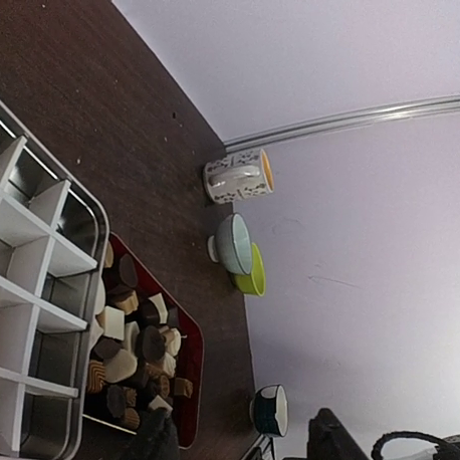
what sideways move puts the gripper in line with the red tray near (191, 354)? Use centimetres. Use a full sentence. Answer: For the fingers to line up with the red tray near (191, 354), the hand should shift 6.9 centimetres left.
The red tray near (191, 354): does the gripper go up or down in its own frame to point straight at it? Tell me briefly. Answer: It's down in the gripper's frame.
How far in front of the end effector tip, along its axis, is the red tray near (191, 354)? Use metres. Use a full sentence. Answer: Depth-wise, along the approach, the red tray near (191, 354) lies in front of the fingers by 0.280 metres.
